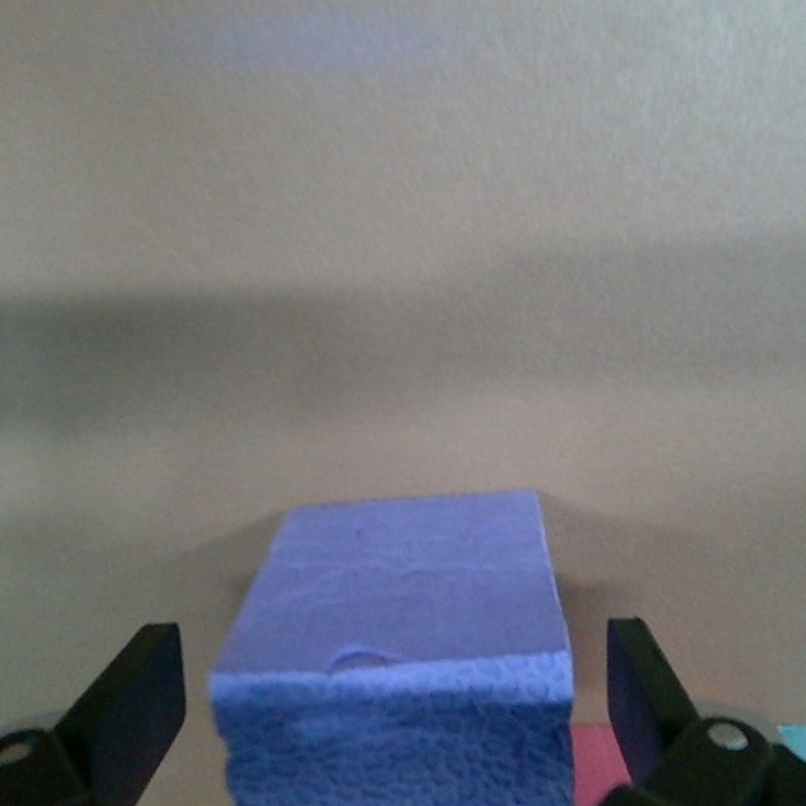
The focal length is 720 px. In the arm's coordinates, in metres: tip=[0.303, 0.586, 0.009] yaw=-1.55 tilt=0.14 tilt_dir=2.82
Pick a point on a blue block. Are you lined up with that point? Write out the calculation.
Blue block: at (393, 672)
Where the gripper would land: (398, 630)
Error right in the picture ~ 0.005 m
Error up in the picture ~ 0.026 m, ignoring height (the point only appears below the landing spot because of the viewpoint)
Picture right, in the arm's axes = (cos(yaw), sin(yaw)) = (cos(-1.55), sin(-1.55)) = (0.021, -1.000)
Picture up, in the arm's axes = (-sin(yaw), cos(yaw)) = (1.000, 0.021)
Move = error right * picture right + error up * picture up = 0.005 * (0.021, -1.000) + 0.026 * (1.000, 0.021) = (0.026, -0.004) m
Goal = tip + move = (0.303, 0.586) + (0.026, -0.004) = (0.329, 0.582) m
Length of the move = sqrt(0.026**2 + (-0.004)**2) = 0.026 m
Lined up (within 0.02 m)? 0.026 >= 0.02, so no
